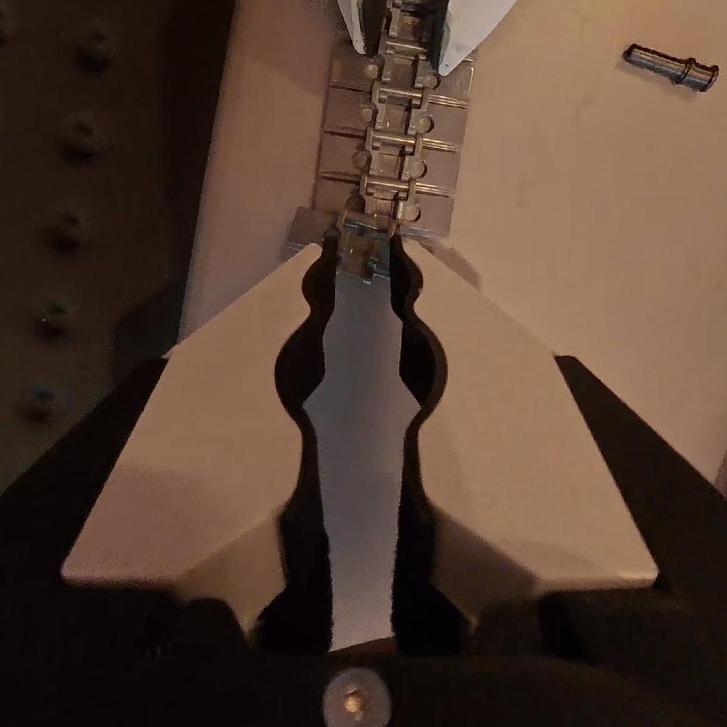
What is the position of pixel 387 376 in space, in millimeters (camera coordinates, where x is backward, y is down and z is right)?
(-171, 2, 7)

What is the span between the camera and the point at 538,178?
0.529ft

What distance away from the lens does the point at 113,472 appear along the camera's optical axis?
7.7 centimetres

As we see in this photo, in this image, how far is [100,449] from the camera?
0.260 ft

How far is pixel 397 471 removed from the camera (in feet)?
0.582

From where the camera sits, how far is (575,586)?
0.216 feet

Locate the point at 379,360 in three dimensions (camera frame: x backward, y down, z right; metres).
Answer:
(-0.170, -0.002, 0.005)

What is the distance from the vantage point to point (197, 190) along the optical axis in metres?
0.150

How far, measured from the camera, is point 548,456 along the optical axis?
0.079 metres

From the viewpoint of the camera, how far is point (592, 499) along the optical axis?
2.92 inches

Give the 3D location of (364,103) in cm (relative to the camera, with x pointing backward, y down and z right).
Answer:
(-15.3, -7.2, 0.0)

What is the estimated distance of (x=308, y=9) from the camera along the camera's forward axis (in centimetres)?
14.8
